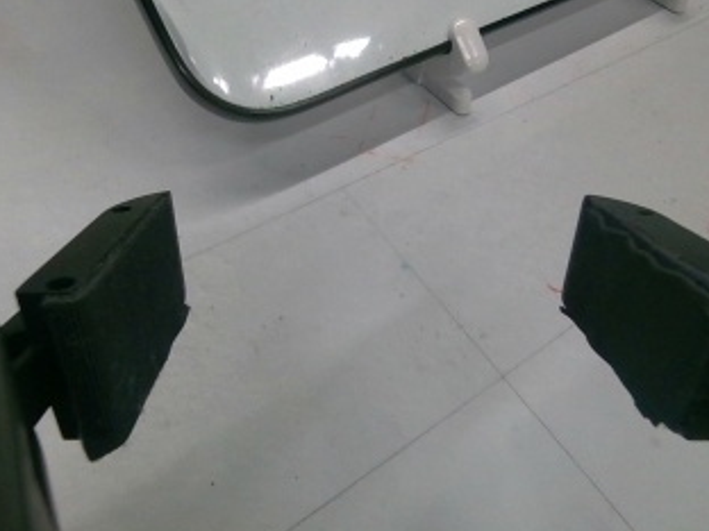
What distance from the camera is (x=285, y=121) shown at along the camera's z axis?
0.217 m

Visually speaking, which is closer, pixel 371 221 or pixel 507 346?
pixel 507 346

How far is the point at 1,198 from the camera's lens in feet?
0.599

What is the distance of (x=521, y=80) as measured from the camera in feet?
0.800

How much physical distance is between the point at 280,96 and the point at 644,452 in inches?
6.46

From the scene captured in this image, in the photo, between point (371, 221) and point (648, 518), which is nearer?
point (648, 518)

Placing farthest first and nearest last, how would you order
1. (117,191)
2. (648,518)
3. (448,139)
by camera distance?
(448,139), (117,191), (648,518)

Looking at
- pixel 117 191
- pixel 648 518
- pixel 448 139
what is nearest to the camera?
pixel 648 518

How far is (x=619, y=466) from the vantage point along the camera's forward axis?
145 millimetres

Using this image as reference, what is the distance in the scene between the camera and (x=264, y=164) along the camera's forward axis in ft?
0.660

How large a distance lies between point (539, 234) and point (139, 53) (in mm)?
202

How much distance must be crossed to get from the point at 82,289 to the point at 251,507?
0.292 ft

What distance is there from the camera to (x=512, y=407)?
15.3 centimetres

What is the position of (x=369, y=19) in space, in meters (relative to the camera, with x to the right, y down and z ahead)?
(0.006, -0.094, 0.187)

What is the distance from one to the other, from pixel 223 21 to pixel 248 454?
0.138 m

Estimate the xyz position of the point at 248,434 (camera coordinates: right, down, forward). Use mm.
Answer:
(-31, 49, 142)

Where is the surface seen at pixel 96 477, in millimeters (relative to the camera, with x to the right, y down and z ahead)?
(-71, 58, 132)

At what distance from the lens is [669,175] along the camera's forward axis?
214mm

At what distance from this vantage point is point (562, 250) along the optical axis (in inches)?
7.41

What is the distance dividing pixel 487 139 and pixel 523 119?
2.4 centimetres

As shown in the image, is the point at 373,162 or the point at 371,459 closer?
the point at 371,459

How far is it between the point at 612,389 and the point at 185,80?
0.171 metres

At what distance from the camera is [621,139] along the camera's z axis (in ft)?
0.740
